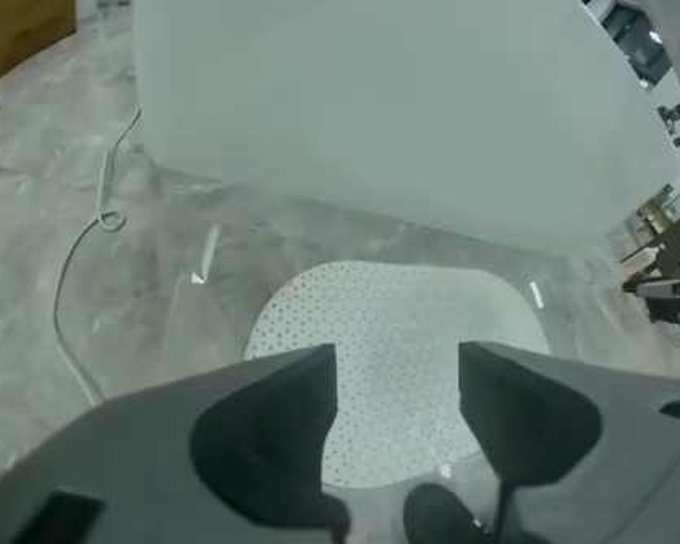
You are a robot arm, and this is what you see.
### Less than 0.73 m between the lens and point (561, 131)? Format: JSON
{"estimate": true}

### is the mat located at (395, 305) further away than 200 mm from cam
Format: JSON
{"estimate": true}

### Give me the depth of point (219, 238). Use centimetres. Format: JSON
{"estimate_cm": 45.0}

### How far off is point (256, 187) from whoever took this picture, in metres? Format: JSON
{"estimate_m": 0.525}

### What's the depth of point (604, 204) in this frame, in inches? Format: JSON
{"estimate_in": 18.1}

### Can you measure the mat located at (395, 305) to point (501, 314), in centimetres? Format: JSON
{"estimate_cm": 30.0}

